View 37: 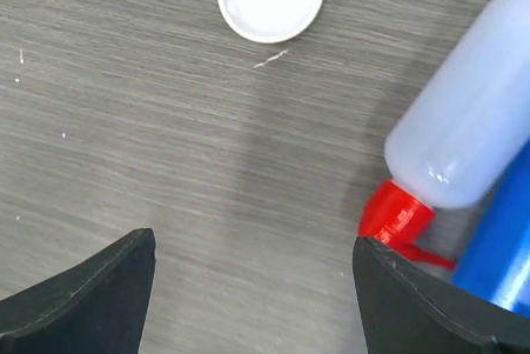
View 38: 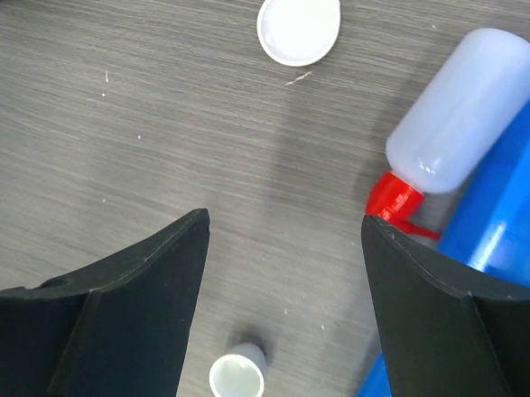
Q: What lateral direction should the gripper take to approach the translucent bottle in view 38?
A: right
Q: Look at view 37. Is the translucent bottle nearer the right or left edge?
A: right
